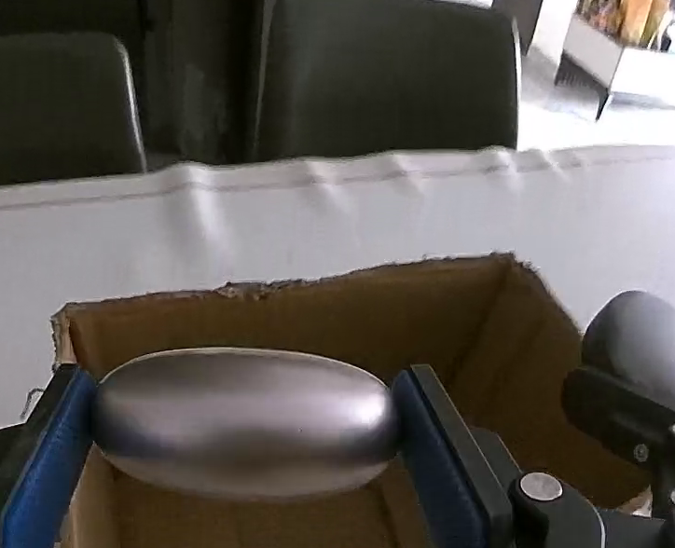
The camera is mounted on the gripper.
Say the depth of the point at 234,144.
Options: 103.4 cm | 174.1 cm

174.1 cm

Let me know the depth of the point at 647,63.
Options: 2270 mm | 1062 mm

2270 mm

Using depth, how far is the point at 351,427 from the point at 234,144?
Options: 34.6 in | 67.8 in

67.8 in

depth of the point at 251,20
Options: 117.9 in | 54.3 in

54.3 in

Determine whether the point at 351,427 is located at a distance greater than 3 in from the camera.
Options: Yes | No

Yes

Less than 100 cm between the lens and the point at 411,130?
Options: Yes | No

Yes

